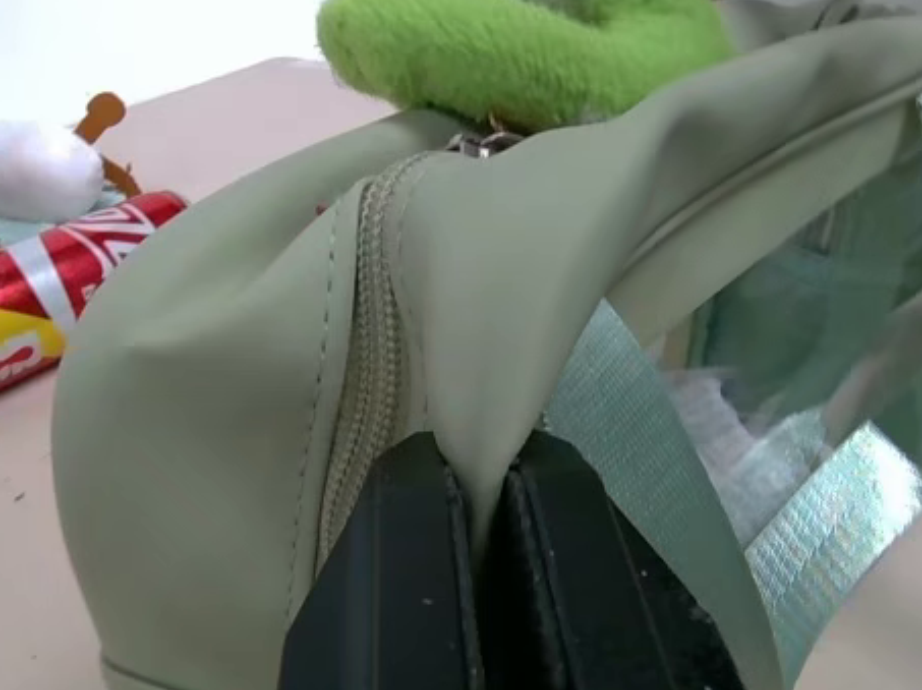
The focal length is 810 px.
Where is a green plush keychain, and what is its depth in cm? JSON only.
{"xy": [538, 43], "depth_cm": 13.4}
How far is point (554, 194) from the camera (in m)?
0.100
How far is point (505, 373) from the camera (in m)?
0.087
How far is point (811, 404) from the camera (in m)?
0.205
